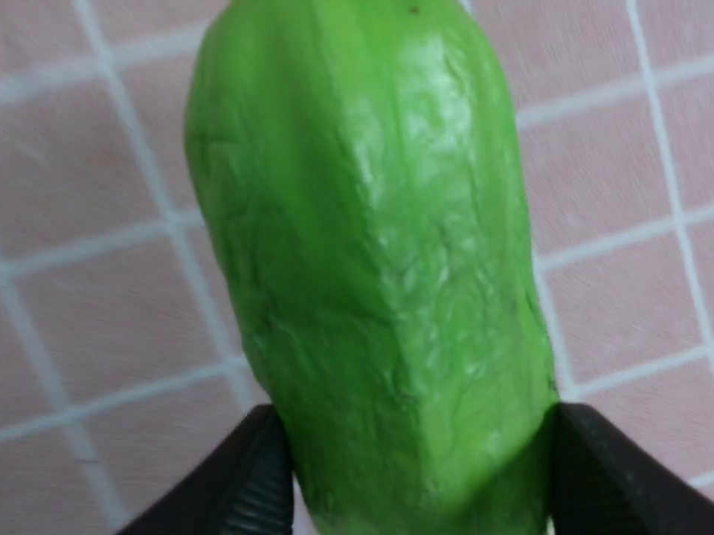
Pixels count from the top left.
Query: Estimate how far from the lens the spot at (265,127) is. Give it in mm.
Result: 83 millimetres
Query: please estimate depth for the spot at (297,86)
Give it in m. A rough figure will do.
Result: 0.08 metres
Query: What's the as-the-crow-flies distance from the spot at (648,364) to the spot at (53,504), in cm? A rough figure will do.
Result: 17 centimetres
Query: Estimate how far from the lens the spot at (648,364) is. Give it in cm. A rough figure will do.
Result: 20 centimetres
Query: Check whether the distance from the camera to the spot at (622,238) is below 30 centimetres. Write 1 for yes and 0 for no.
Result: 1
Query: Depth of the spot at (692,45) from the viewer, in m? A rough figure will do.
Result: 0.18 metres
